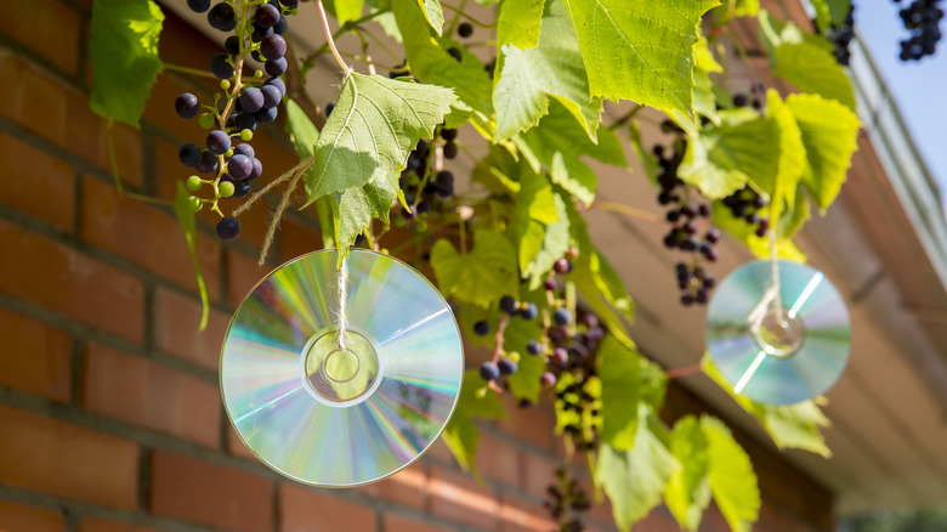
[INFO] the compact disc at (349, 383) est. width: 4.7 inches.
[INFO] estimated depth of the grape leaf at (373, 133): 29.1 inches.
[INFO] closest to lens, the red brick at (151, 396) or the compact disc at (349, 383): The compact disc.
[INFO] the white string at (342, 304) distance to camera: 29.7 inches.
